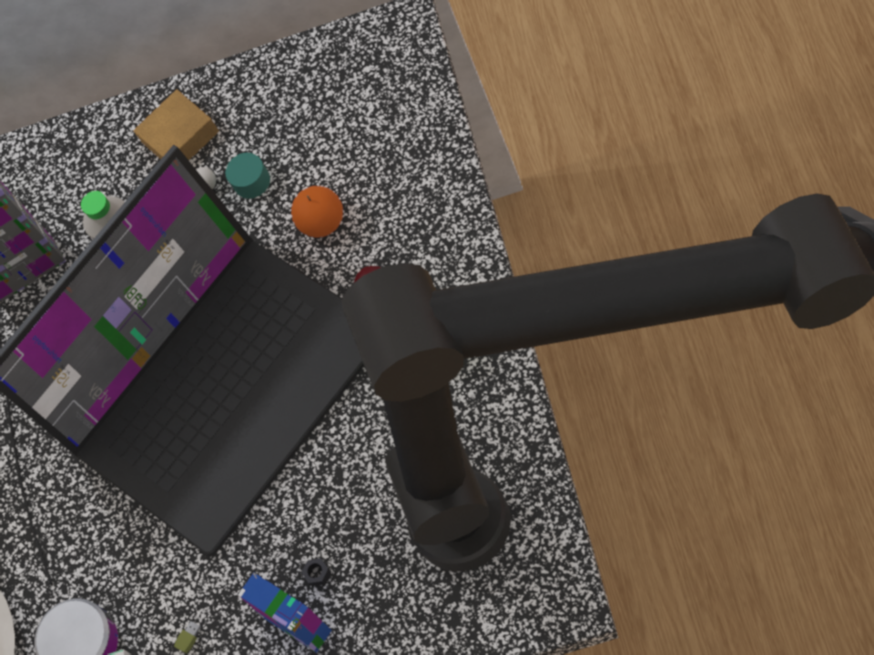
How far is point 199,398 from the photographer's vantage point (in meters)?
2.120

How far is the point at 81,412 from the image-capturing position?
2.103m

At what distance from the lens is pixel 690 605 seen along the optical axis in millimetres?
2552

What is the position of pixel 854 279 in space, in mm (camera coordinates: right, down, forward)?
(354, -40, 1595)

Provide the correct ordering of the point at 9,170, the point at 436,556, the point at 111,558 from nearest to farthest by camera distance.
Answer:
the point at 436,556 < the point at 111,558 < the point at 9,170

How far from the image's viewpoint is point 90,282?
2025 mm

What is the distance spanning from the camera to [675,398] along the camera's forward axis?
268.3cm

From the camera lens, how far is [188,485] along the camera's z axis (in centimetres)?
207.9

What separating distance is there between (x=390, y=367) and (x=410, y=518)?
348 mm

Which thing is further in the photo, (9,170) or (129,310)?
(9,170)

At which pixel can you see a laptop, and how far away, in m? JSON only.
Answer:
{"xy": [182, 357], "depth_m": 2.150}

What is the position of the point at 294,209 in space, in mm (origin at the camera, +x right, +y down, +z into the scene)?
(-163, -135, 2155)

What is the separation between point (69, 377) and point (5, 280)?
22.2cm

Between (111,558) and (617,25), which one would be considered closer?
(111,558)

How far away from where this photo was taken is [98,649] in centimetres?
199.7

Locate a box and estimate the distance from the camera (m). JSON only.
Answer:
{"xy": [285, 612], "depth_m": 1.908}

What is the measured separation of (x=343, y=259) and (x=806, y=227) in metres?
0.698

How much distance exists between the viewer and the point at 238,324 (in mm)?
2149

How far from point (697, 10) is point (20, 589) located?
4.769ft
